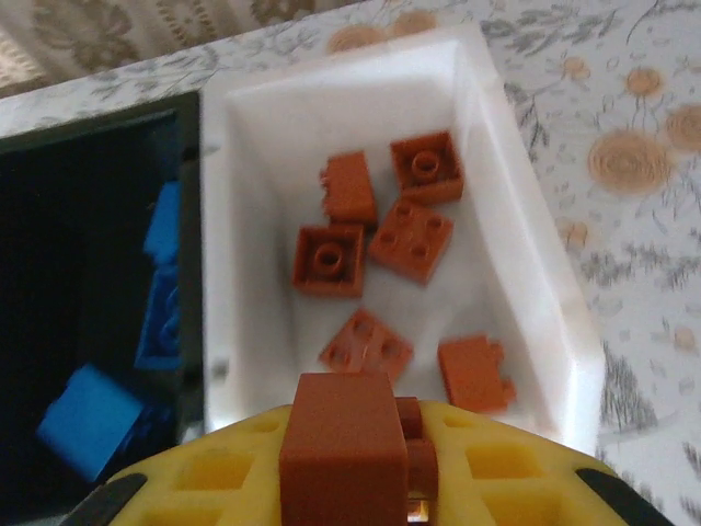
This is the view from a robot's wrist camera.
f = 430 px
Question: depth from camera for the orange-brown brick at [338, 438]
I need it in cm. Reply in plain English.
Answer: 6.6 centimetres or so.

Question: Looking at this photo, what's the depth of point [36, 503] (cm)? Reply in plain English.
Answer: Roughly 17.4 centimetres from the viewpoint.

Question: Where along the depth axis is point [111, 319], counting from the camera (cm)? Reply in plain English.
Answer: 23.3 centimetres from the camera.

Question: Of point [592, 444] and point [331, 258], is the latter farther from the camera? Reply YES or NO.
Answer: YES

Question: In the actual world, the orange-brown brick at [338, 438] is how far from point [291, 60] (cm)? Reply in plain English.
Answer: Roughly 28.1 centimetres.

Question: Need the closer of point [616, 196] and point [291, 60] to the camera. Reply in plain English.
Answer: Point [616, 196] sits closer.

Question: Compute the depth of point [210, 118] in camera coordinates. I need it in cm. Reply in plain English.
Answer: Around 17.8 centimetres.

